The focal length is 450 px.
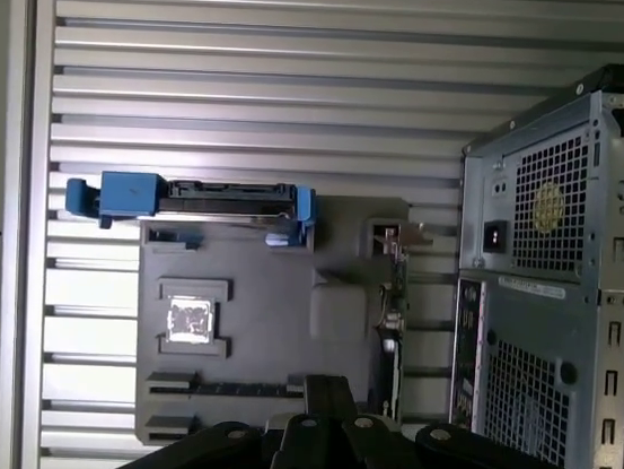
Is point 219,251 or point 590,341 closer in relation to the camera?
point 590,341

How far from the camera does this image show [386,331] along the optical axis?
299 millimetres

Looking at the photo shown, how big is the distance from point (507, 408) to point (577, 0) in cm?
33.1

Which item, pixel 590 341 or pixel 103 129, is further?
pixel 103 129

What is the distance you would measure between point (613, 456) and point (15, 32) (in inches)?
19.13

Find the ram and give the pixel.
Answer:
[230, 389]

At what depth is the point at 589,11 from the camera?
379mm

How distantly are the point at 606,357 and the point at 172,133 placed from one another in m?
0.327

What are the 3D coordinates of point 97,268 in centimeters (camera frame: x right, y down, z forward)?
(-17.6, 2.8, 35.8)

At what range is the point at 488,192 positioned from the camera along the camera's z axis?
0.353 m

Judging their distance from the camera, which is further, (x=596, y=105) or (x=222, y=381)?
(x=222, y=381)

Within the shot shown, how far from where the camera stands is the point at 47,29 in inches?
14.14

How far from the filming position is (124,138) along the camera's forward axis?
363 millimetres

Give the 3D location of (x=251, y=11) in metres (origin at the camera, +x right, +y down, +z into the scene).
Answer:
(-0.050, -0.182, 0.369)

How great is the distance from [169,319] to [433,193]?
0.773 ft

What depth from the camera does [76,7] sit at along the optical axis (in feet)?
1.189

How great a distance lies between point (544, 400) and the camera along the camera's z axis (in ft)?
0.789

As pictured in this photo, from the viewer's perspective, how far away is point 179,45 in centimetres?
36.6
